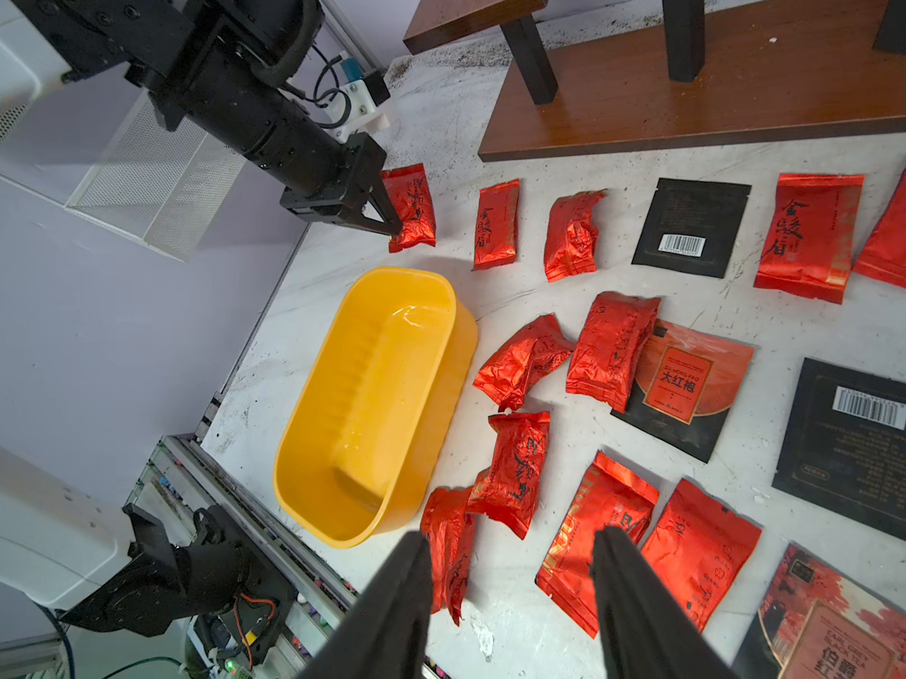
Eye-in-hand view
### Tell the distance of the fingers tips to the glossy yellow plastic tray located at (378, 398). Answer in metres. Round it. Tell me briefly.
0.38 metres from the fingertips.

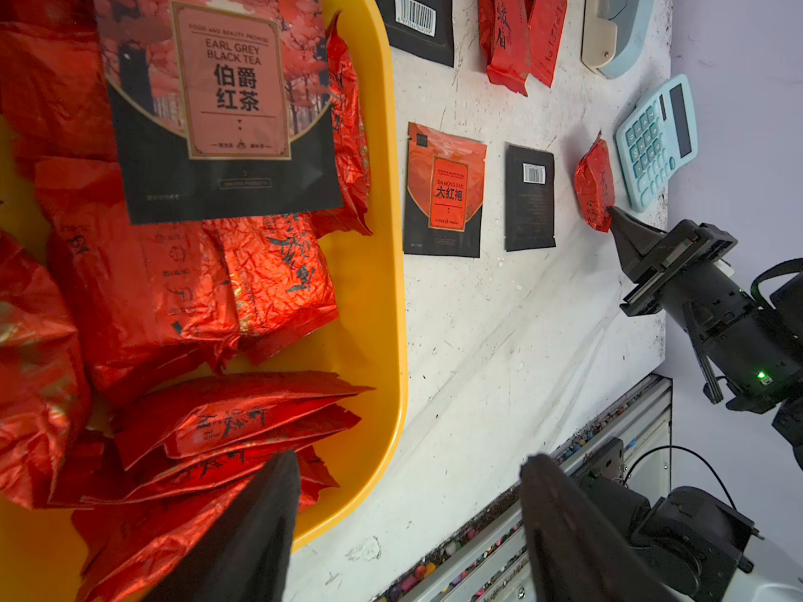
### Tell the distance of the fingers tips to the black Earl Grey sachet. Answer in metres. Round it. Tell me briefly.
0.14 metres from the fingertips.

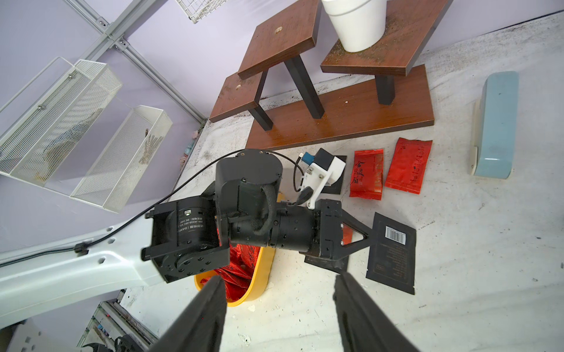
### Tell the distance of the fingers tips to the barcode label. Answer in metres. Round it. Tell me briefly.
0.29 metres from the fingertips.

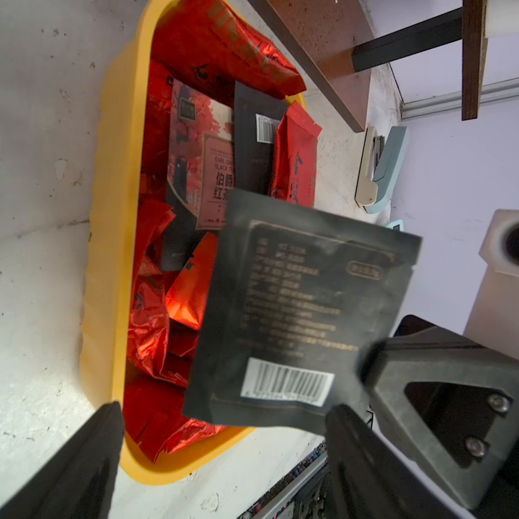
### Tell the distance of the fingers tips to the black sachet located at (301, 315). Answer in metres. Round it. Tell me briefly.
0.04 metres from the fingertips.

